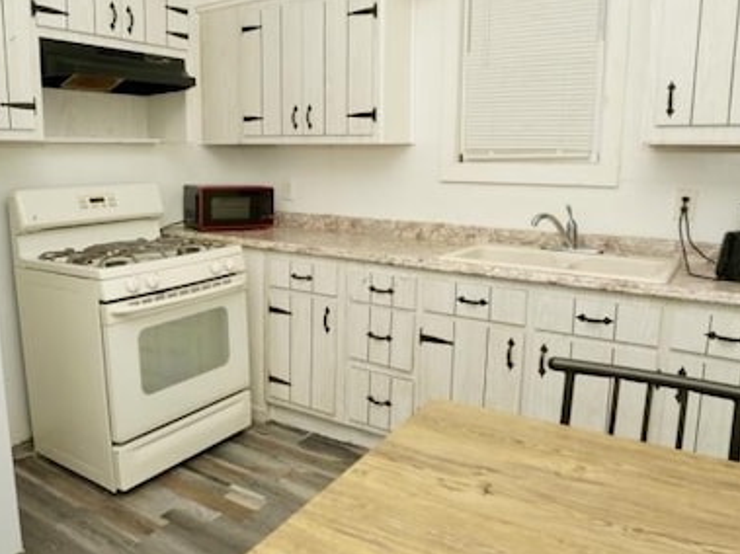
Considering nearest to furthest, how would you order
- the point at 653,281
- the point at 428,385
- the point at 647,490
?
1. the point at 647,490
2. the point at 653,281
3. the point at 428,385

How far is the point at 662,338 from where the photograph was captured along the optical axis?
2.18 metres

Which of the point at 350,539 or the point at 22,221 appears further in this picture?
the point at 22,221

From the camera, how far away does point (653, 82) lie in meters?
2.29

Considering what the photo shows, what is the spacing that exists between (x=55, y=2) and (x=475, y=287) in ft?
7.02

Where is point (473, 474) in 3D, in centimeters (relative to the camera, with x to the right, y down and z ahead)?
(18, 35, 113)

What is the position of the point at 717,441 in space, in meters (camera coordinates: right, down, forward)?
(1.15, 0.54, 2.17)

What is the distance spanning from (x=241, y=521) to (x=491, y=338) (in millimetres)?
1198

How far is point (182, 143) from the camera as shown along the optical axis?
343cm

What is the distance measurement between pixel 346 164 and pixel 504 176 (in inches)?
35.0

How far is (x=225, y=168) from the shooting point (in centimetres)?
374

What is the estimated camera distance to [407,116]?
3129mm

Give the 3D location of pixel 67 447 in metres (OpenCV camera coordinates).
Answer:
(-1.32, 0.74, 2.61)

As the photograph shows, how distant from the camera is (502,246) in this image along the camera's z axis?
2.94 m

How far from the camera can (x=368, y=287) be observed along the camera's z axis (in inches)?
108

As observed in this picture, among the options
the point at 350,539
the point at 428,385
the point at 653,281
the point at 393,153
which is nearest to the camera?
the point at 350,539

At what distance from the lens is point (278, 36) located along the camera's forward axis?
3067 mm

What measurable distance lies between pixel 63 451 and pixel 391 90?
2229 mm

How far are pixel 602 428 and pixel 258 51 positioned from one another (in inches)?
93.3

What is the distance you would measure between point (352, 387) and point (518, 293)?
3.03 feet

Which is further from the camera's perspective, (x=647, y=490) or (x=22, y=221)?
(x=22, y=221)

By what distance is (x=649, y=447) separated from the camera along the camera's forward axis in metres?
1.26

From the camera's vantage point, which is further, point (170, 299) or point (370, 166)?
point (370, 166)
